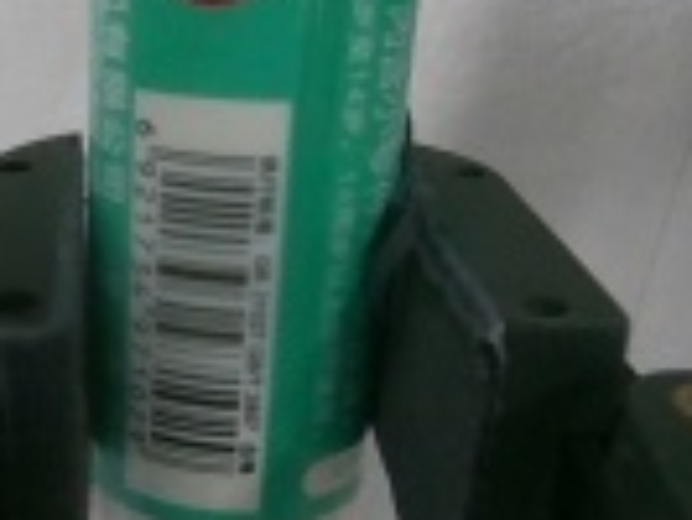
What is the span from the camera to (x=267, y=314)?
0.093 meters

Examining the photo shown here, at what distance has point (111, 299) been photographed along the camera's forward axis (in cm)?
9.6

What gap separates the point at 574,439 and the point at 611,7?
0.520ft

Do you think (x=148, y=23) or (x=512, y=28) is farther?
(x=512, y=28)

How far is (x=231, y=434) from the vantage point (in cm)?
9.4

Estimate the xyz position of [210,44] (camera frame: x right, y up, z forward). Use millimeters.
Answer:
(-11, 16, 87)

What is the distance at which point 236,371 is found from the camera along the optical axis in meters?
0.094

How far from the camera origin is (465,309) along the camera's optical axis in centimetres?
8.5

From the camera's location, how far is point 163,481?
9.5 cm

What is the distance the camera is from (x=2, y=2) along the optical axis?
0.692 feet

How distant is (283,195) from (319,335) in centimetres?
1.2

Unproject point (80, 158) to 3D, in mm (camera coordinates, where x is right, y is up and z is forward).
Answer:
(-26, 10, 106)

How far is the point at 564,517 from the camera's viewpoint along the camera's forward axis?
86mm

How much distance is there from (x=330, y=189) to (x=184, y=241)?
12 millimetres

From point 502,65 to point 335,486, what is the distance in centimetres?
13.2
